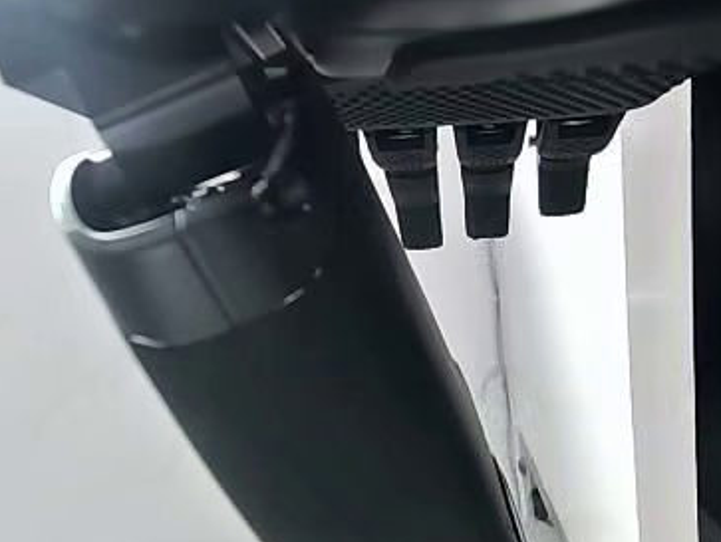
- Calculate the distance from point x=416, y=396 to point x=346, y=503. Use mm. Tell me briefly.
- Straight line: 16 millimetres.
- Checking: how far is point x=382, y=429 from point x=638, y=231 in mm? Tell me briefly.
- Close to 307 millimetres.
- Which one is more distant from the lens: point x=638, y=231 or point x=382, y=429? Tell me briefly.
- Point x=638, y=231 is further.
- Estimate depth: point x=493, y=541. Use mm. Tell me briefly.
- About 90 millimetres from the camera.
- At what distance from the camera does point x=441, y=411 appear in mm? Tell me briefly.
- Around 78 millimetres.
- How far back from the lens is point x=416, y=396 in mm? Tell me briefly.
- Maybe 74 millimetres.
